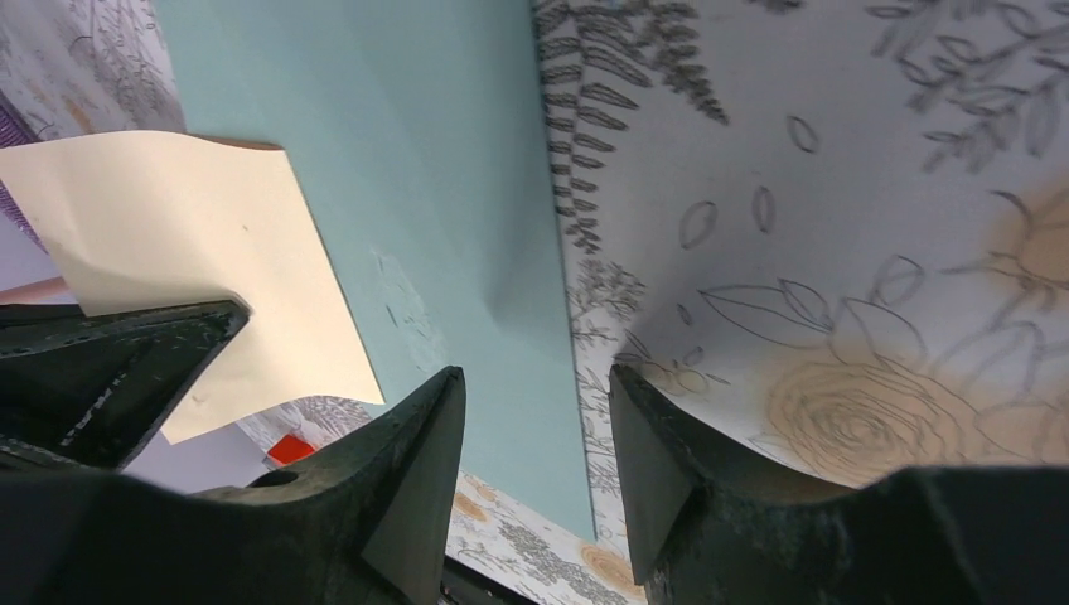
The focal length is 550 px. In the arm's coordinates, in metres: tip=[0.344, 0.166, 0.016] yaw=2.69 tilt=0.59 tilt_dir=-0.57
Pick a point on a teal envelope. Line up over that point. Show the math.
Teal envelope: pixel (387, 87)
Going straight down, the gripper lands at: (561, 345)
Gap right in the image: about -0.049 m
Gap up in the image: about 0.064 m
Image right, in the arm's axes = (cos(yaw), sin(yaw)) = (cos(2.69), sin(2.69)) = (-0.900, 0.436)
Image up, in the arm's axes = (-sin(yaw), cos(yaw)) = (-0.436, -0.900)
Move = gap right * image right + gap up * image up = -0.049 * (-0.900, 0.436) + 0.064 * (-0.436, -0.900) = (0.016, -0.079) m
New position = tip + move = (0.344, 0.166) + (0.016, -0.079) = (0.360, 0.087) m
Length of the move = sqrt(0.016^2 + (-0.079)^2) = 0.081 m
Lined up to begin with (within 0.02 m)? 0.081 >= 0.02, so no
